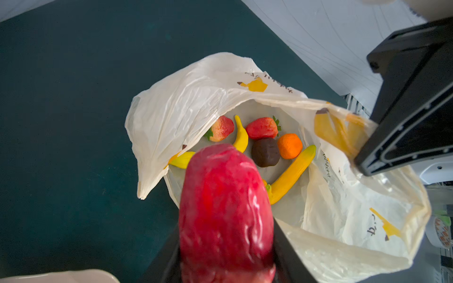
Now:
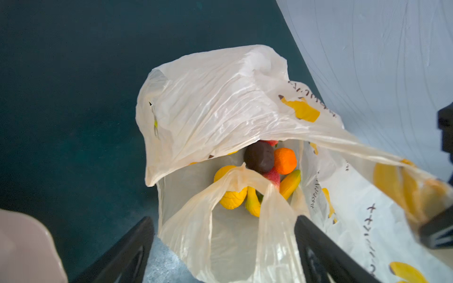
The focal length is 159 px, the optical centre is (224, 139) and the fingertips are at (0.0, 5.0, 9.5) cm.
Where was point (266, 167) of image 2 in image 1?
[273, 161]
